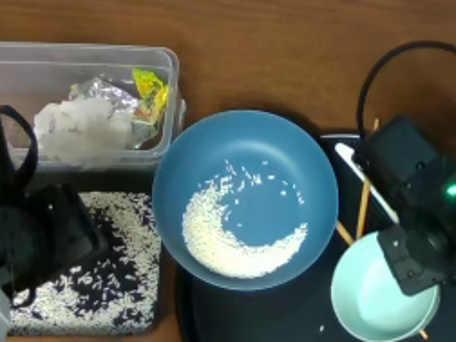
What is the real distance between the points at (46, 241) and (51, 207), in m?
0.034
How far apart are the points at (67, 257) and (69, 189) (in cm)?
6.3
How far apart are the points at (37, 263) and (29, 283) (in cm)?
4.2
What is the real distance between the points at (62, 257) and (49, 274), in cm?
1.6
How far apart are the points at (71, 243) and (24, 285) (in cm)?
4.9
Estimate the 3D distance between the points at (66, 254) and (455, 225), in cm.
31.7
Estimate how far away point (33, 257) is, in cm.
61.2
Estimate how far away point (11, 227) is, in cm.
52.7
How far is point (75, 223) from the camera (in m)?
0.667
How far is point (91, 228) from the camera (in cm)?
68.8
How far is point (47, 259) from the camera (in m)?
0.658
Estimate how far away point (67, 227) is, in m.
0.667
